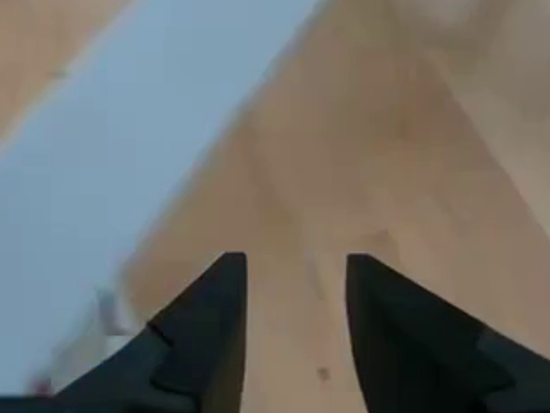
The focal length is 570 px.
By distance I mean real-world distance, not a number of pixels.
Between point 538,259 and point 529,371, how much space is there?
0.253m

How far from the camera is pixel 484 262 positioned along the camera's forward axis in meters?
0.287

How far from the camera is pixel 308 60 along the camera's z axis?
0.349 metres

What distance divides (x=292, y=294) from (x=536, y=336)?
115 millimetres

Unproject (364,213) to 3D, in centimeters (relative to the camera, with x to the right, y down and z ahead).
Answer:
(4.5, 0.3, 29.2)

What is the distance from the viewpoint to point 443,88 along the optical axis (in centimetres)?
35.6

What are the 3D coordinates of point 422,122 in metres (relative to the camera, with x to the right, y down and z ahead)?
(0.086, -0.050, 0.336)

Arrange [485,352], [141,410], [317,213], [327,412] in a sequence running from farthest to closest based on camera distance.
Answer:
[317,213] > [327,412] > [485,352] > [141,410]

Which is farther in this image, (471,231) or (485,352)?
(471,231)

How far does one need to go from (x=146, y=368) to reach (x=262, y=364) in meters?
0.181

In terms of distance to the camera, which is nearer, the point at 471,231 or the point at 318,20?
the point at 471,231

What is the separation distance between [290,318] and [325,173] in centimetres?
8.6

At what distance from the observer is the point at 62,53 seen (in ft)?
1.031

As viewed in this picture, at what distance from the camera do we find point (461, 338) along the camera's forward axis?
7.2 cm

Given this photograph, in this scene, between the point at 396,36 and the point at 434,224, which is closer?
the point at 434,224

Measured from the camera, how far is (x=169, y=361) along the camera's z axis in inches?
2.56

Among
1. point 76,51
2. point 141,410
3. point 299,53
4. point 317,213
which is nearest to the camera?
point 141,410

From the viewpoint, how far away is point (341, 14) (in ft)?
1.248

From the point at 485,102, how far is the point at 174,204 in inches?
8.16

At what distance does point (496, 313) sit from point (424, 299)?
207 millimetres

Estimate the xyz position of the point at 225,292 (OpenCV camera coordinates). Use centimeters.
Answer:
(-0.8, 1.3, 8.6)

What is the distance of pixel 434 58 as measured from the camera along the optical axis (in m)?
0.371

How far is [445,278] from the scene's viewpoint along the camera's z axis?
0.278 metres
